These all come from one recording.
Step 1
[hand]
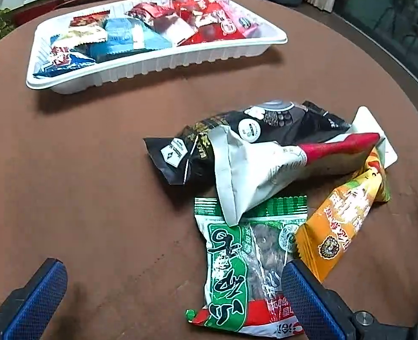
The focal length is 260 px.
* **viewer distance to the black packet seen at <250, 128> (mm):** 183
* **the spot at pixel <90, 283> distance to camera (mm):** 137
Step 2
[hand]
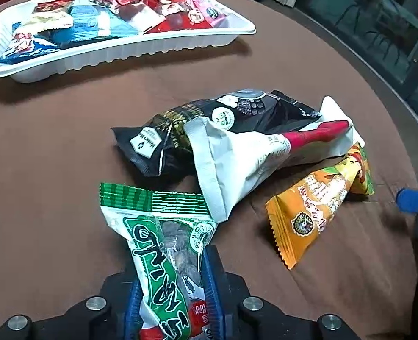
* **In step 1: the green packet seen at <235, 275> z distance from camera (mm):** 142
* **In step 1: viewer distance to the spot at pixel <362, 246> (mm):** 171
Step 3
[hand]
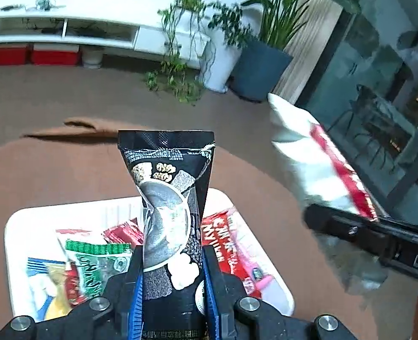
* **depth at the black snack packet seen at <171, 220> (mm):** 108
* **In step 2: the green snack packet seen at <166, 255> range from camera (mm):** 105
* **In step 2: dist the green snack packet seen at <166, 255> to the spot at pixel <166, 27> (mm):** 264
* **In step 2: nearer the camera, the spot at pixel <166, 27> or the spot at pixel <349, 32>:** spot at pixel <166, 27>
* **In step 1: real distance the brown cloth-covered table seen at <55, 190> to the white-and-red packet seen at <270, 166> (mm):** 154
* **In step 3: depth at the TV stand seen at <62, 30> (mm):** 1547
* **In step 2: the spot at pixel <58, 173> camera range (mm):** 157
